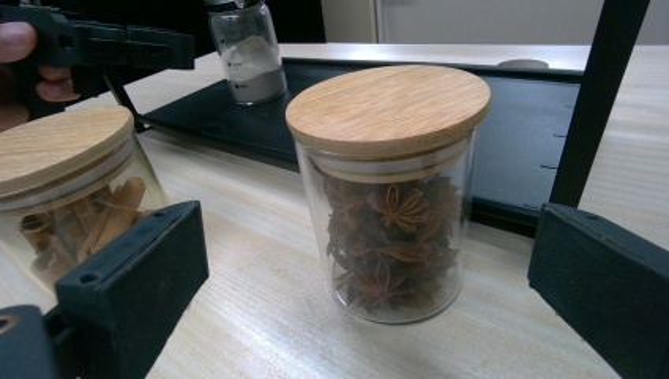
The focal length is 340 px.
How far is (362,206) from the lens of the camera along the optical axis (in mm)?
124

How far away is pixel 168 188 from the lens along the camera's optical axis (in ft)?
0.909

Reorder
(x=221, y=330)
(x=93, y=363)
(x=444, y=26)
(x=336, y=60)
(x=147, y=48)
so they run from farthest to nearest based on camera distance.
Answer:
(x=444, y=26), (x=336, y=60), (x=147, y=48), (x=221, y=330), (x=93, y=363)

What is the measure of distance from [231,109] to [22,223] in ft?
0.828

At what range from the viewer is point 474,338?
0.468ft

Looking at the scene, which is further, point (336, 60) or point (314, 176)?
point (336, 60)

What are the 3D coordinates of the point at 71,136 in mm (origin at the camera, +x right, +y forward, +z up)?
(-118, 153, 24)

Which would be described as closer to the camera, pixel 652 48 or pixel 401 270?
pixel 401 270

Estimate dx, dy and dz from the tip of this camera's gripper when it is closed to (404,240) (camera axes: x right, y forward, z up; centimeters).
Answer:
(1.8, 1.8, -1.3)

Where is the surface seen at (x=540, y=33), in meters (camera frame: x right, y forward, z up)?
(0.912, 1.510, 0.692)

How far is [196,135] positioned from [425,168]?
0.885 ft

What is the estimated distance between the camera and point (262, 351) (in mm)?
152

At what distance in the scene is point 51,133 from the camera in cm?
16.1

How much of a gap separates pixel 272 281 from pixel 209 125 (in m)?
0.221

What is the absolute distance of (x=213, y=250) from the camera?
210mm

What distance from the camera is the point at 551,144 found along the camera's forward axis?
23.8cm

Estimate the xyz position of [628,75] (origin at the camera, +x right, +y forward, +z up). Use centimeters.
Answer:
(28.1, 32.5, 11.0)

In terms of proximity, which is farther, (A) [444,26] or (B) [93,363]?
(A) [444,26]

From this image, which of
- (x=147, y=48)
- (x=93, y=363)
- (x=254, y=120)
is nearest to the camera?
(x=93, y=363)

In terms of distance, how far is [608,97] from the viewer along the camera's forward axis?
128 mm

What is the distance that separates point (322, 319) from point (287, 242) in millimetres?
58

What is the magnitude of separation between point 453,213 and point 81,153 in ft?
0.495

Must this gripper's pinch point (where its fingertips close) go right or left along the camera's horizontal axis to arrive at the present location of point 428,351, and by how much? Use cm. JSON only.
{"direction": "right", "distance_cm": 3.0}

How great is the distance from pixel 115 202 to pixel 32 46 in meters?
0.175

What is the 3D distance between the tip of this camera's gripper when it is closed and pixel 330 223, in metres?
0.027

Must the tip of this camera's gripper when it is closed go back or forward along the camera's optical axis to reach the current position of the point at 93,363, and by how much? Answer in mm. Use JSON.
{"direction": "back", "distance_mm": 51}

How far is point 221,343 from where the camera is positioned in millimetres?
157
